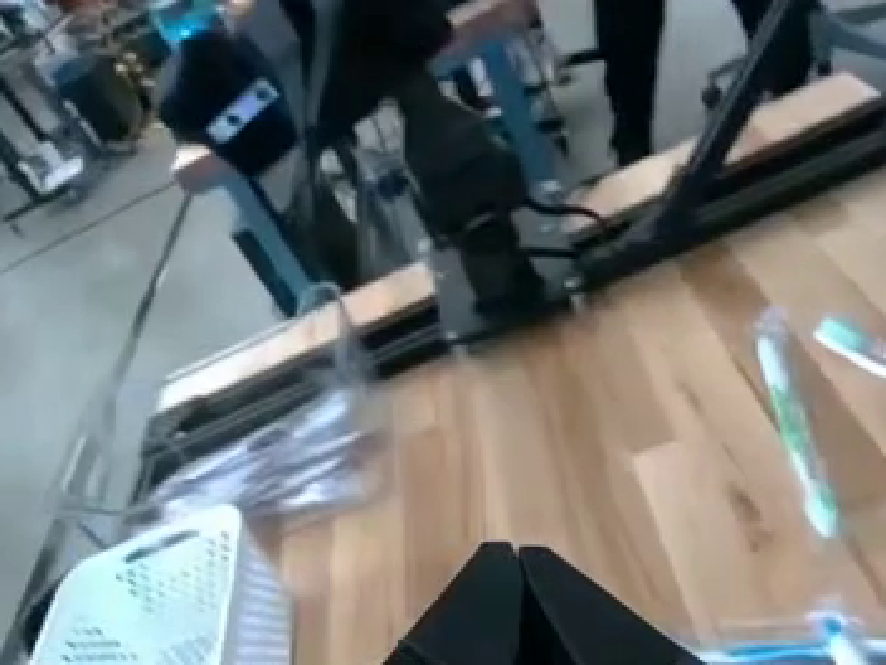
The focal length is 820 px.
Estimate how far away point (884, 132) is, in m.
0.631
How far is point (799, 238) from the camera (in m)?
0.618
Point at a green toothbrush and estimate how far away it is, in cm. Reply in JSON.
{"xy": [836, 333], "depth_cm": 52.2}
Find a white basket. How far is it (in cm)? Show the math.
Pixel: (162, 661)
Edges: (46, 627), (290, 627)
Span in pixels = 290 - 46 = 244 px
Real span ≈ 16.5 cm
Distance = focal length · real span / span in pixels = 820 · 16.5 / 244 = 55.5 cm
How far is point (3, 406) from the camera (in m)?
3.530
